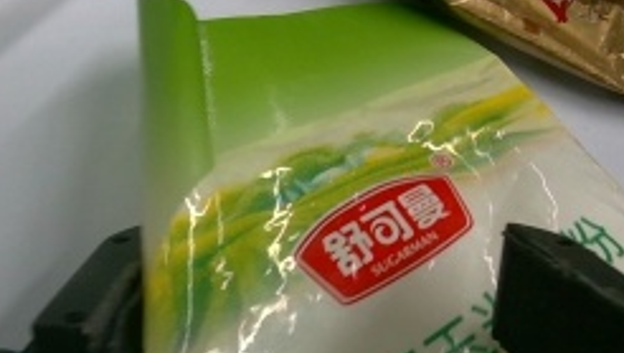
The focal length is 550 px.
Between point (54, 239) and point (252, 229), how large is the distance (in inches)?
1.73

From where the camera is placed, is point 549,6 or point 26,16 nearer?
point 26,16

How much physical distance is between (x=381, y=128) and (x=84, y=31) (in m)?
0.075

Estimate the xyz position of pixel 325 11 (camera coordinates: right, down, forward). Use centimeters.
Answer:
(0.3, -4.1, 14.3)

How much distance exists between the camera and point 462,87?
13.9 centimetres

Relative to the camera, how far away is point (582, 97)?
0.198m

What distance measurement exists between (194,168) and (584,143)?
146 mm

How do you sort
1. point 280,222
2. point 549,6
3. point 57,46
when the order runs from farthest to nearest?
point 549,6
point 57,46
point 280,222

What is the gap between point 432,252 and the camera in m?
0.096

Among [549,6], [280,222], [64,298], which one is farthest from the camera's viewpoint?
[549,6]

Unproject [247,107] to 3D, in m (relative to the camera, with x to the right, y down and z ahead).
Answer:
(-0.012, -0.012, 0.103)

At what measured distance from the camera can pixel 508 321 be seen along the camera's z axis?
0.092 m

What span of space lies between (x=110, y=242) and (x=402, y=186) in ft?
0.169

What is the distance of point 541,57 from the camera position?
18.2 cm

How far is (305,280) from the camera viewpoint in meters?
0.087

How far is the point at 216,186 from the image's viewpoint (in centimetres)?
9.1

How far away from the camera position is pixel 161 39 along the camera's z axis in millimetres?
101

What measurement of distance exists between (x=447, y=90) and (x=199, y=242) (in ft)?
0.253

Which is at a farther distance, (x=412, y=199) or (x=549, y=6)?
(x=549, y=6)

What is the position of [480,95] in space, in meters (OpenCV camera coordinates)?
(0.041, -0.019, 0.138)

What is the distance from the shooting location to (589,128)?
19.2cm

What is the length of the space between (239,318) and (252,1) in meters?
0.105

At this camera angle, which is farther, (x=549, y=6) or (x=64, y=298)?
(x=549, y=6)
